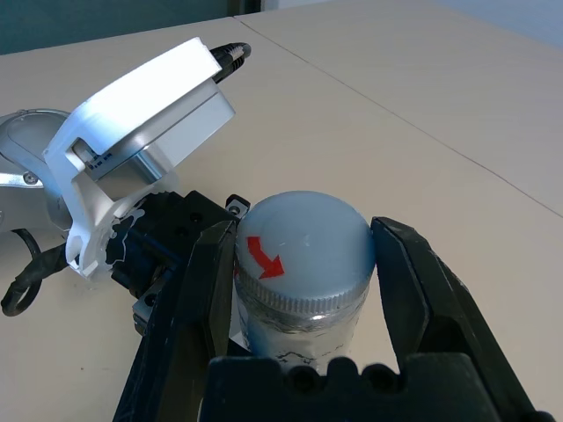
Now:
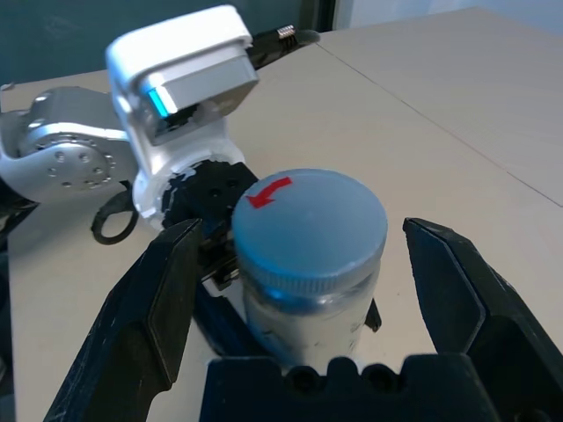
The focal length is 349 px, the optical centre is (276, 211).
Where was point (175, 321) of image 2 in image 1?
on the gripper
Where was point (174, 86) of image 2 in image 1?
moved
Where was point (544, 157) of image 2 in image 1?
[480, 136]
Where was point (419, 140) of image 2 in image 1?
[360, 124]
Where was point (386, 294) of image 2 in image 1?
hidden
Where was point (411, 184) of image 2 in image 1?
[358, 172]
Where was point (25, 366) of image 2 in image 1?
out of view
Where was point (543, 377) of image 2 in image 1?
on the gripper
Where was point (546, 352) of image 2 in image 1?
on the gripper
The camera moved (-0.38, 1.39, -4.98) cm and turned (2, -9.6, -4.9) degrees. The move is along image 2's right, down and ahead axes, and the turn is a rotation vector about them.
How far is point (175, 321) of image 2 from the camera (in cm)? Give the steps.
Same point in image 1: it moves with the camera, so can't triangulate
Estimated depth ≈ 9.2 cm
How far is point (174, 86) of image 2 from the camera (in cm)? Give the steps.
Same point in image 1: it moved, so can't triangulate
Estimated depth ≈ 13.0 cm
